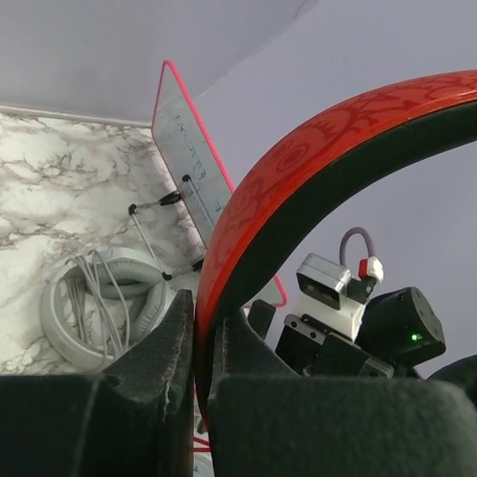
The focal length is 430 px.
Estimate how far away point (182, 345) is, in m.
0.093
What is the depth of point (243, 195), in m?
0.114
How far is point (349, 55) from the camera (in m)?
0.836
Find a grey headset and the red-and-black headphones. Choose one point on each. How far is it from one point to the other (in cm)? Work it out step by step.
Grey headset: at (128, 278), depth ≈ 64.2 cm
Red-and-black headphones: at (420, 116), depth ≈ 9.5 cm
Difference in the image plane ≈ 21.0 cm
Depth difference = 64.2 - 9.5 = 54.7 cm
Straight-line distance = √(difference in the image plane² + depth difference²) = √(21.0² + 54.7²) = 58.6 cm
